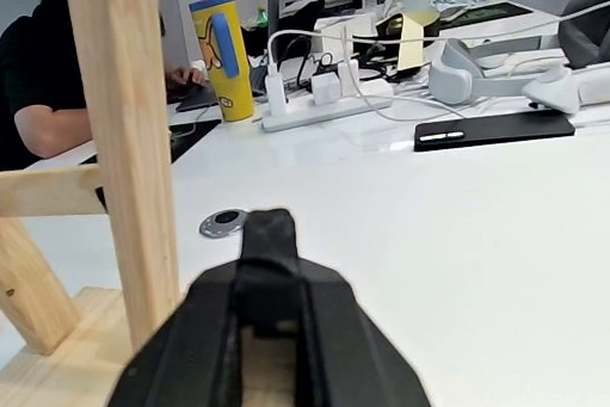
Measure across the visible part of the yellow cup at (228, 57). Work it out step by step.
Real size ≈ 7.6 cm
Edges: (206, 63), (245, 54)
Size in pixels = √((245 - 206)² + (63 - 54)²) = 40 px
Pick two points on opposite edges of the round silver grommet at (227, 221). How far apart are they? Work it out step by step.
Real size ≈ 5.6 cm
Edges: (202, 234), (246, 212)
Size in pixels = √((246 - 202)² + (234 - 212)²) = 49 px
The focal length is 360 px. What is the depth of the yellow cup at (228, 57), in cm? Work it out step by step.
Depth = focal length × real size / size in pixels = 360 × 7.6 / 40 = 68.4 cm
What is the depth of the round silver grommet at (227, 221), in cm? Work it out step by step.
Depth = focal length × real size / size in pixels = 360 × 5.6 / 49 = 41.1 cm
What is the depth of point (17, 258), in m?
0.238
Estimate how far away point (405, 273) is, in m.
0.271
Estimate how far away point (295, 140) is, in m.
0.570
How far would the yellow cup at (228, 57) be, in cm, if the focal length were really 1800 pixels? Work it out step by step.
Depth = focal length × real size / size in pixels = 1800 × 7.6 / 40 = 342.0 cm
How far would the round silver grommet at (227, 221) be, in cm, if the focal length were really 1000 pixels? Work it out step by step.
Depth = focal length × real size / size in pixels = 1000 × 5.6 / 49 = 114.3 cm
